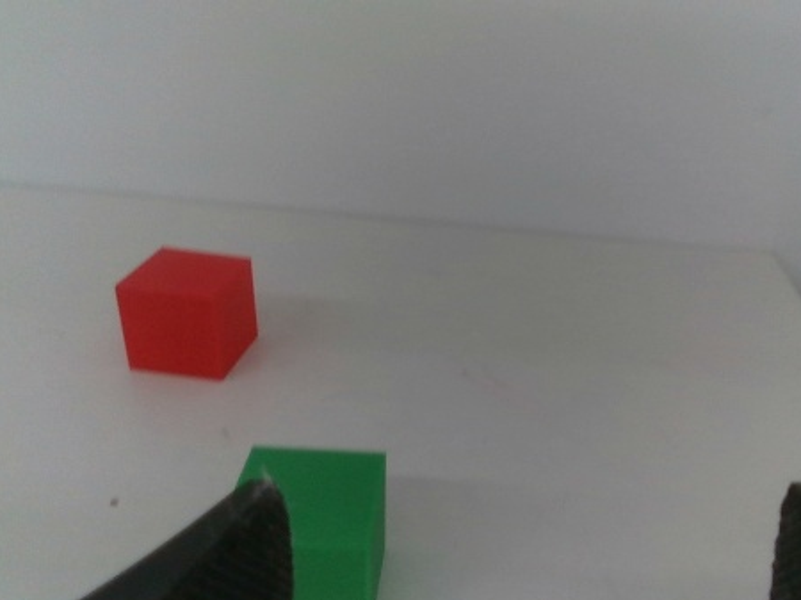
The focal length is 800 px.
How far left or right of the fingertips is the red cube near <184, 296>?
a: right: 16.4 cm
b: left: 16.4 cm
b
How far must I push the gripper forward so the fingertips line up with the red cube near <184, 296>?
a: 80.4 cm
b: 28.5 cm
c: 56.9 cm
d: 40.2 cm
b
